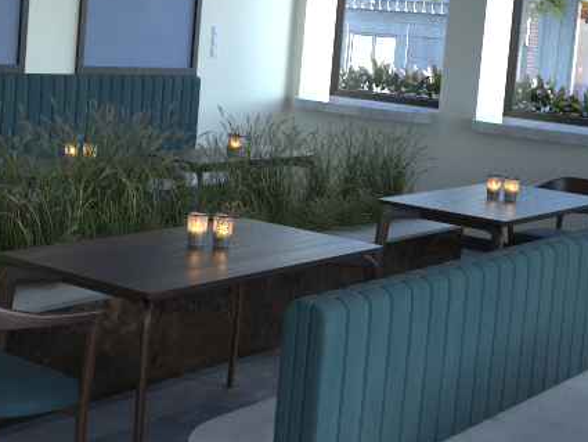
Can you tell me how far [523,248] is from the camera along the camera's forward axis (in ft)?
13.3

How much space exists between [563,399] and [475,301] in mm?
719

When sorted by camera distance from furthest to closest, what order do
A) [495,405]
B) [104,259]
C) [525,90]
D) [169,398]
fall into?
[525,90] → [169,398] → [104,259] → [495,405]

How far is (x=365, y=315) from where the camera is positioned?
3156 millimetres

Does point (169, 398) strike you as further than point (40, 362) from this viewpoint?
Yes

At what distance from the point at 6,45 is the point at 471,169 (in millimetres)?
3737

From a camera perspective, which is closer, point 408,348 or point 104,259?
point 408,348

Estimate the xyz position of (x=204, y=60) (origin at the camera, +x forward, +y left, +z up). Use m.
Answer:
(9.29, 0.69, 1.22)

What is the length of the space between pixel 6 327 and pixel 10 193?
1669mm

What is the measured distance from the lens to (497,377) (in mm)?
3908

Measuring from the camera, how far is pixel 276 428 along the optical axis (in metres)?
3.11

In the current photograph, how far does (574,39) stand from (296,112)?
2.33 meters

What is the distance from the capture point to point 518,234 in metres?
7.52

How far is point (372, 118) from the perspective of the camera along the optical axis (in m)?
9.89

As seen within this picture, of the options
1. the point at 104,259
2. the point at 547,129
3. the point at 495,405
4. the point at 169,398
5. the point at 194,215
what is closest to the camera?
the point at 495,405

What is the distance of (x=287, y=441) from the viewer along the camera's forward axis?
122 inches

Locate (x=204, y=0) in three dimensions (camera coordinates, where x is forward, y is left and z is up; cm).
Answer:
(918, 68, 166)

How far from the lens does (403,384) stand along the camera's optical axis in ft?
11.1

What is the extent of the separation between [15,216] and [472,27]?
5.19 metres

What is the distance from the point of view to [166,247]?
455 centimetres

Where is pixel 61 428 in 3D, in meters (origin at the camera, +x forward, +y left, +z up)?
(4.75, 0.89, -0.80)

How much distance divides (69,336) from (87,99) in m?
3.59
